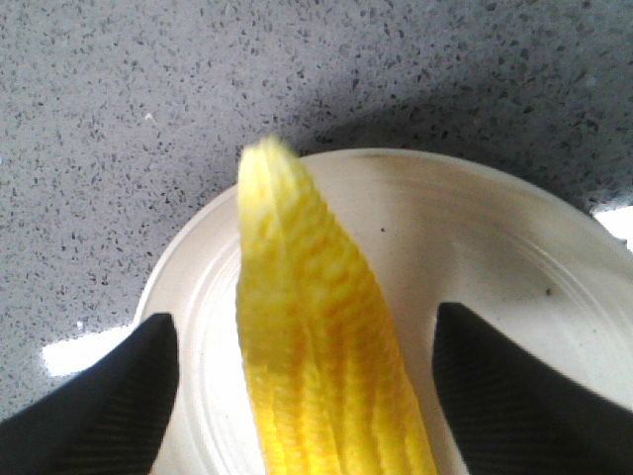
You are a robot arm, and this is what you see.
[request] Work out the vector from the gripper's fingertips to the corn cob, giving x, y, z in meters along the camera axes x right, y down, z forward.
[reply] (0.002, 0.004, 0.007)
